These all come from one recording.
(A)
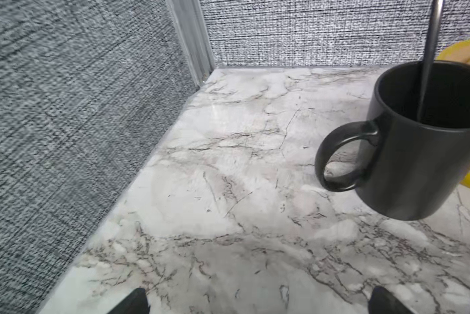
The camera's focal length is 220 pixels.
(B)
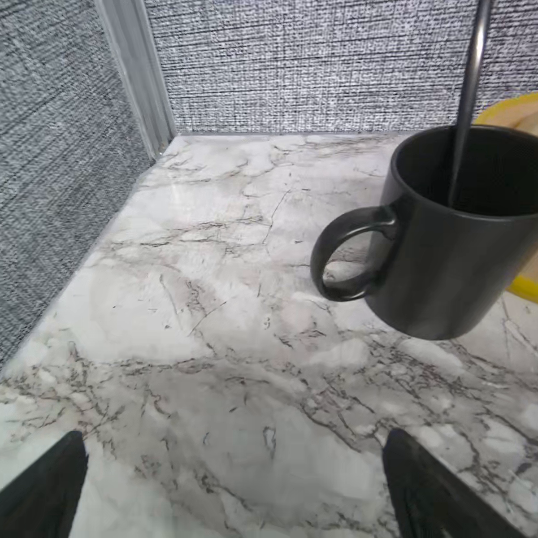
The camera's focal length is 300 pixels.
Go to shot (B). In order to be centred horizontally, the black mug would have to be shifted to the left.
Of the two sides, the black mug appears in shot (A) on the right.
